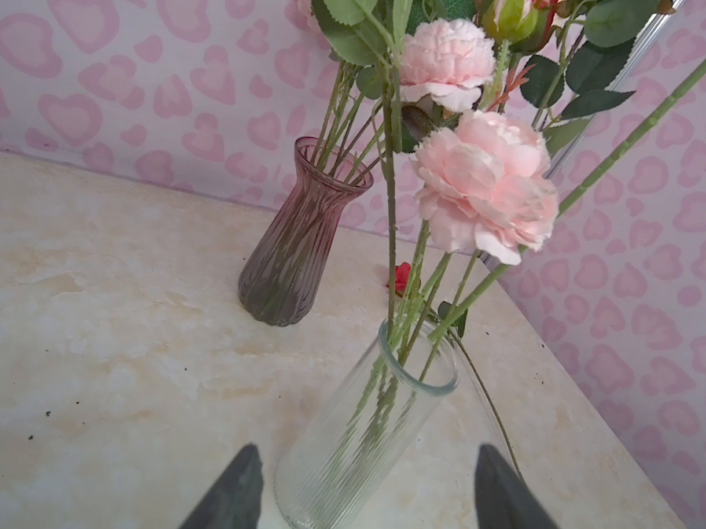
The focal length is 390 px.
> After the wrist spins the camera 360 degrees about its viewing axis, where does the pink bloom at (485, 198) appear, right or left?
Right.
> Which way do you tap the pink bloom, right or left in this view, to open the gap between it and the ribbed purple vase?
Right.
